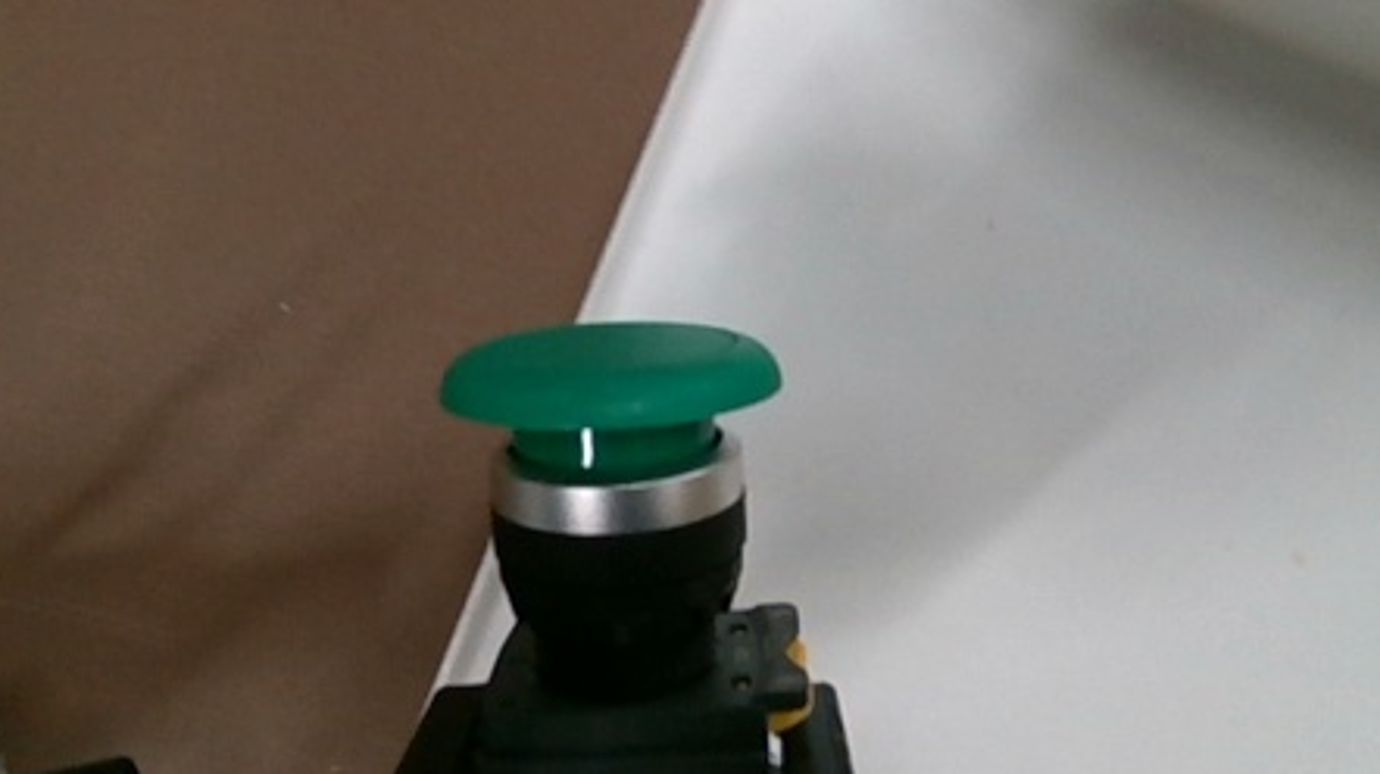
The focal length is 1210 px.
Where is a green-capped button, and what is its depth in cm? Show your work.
Pixel: (604, 404)
Edge pixels: (444, 402), (750, 402)
Size in pixels = 750 - 444 = 306 px
True size ≈ 3.4 cm
Distance = focal length × true size / size in pixels = 1210 × 3.4 / 306 = 13.4 cm
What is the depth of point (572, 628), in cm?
13.3
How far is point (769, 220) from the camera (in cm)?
27.3
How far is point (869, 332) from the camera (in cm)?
27.3
